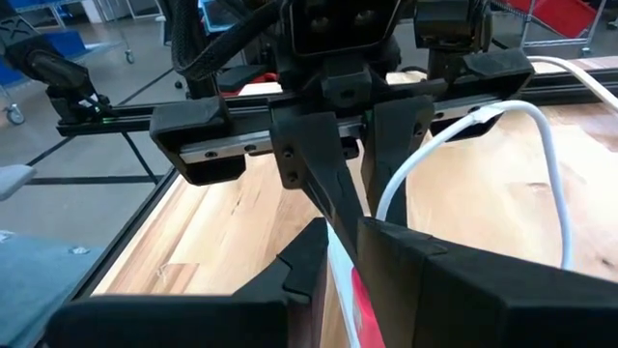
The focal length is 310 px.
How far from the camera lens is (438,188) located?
0.320m

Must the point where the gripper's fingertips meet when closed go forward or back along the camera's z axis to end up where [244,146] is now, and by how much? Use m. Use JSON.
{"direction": "forward", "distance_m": 0.056}

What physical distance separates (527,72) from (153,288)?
0.983 ft

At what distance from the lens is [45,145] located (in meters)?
2.298

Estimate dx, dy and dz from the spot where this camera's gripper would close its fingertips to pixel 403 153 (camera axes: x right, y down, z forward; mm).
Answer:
(37, -30, 51)

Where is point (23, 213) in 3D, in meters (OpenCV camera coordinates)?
(-1.497, 0.196, 1.618)

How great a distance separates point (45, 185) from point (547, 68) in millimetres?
2361

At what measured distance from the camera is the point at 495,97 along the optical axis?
17.3 centimetres

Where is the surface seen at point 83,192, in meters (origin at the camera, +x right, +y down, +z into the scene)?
(-1.246, 0.095, 1.704)

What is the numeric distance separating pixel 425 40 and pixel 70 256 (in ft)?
1.910

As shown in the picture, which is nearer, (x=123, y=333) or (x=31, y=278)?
(x=123, y=333)

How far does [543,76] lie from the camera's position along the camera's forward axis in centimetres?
46.4

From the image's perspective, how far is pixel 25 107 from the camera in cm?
312.7

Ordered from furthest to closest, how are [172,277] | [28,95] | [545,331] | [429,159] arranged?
[28,95], [429,159], [172,277], [545,331]

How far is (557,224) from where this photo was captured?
0.868 feet

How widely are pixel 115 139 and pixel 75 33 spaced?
79.76 inches

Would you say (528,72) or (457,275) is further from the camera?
(528,72)

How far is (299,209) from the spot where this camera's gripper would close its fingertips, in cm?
20.6

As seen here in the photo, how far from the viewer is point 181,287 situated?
25.4 centimetres

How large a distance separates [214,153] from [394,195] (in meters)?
0.096

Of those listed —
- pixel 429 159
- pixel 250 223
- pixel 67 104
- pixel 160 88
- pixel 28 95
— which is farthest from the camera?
pixel 28 95

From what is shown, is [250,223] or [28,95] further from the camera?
[28,95]

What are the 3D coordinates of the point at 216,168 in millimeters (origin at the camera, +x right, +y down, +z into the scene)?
(-51, -4, 171)

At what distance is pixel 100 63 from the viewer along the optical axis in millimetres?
3674

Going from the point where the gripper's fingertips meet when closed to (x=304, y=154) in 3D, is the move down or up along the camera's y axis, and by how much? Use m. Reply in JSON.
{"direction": "up", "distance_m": 0.029}

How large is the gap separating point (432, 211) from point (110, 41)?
4452 millimetres

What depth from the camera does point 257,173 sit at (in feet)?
1.228
